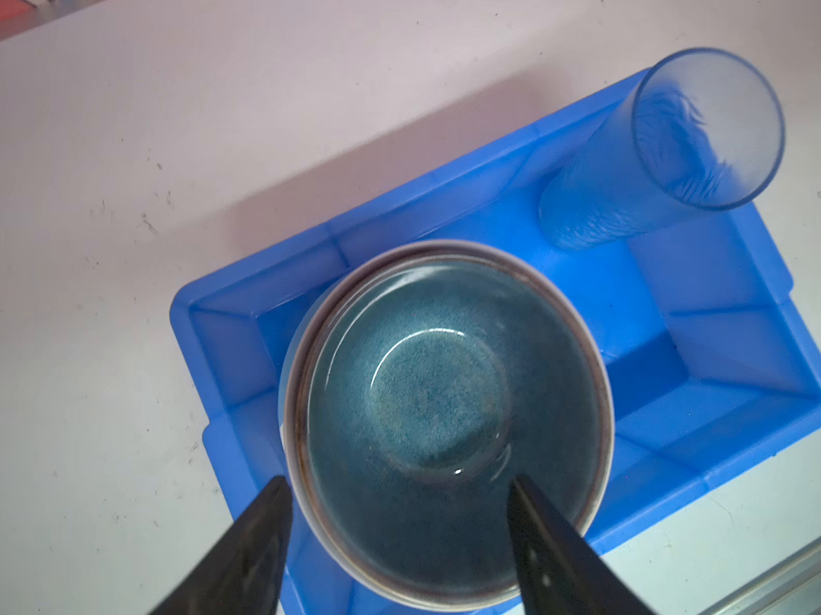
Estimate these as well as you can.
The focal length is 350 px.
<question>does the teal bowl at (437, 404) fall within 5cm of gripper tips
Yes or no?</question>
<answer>no</answer>
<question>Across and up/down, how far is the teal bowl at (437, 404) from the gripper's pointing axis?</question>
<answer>right 2.5cm / down 5.8cm</answer>
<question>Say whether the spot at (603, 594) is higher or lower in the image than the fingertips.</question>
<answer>lower</answer>
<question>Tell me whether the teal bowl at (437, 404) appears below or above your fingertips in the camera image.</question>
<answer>above</answer>
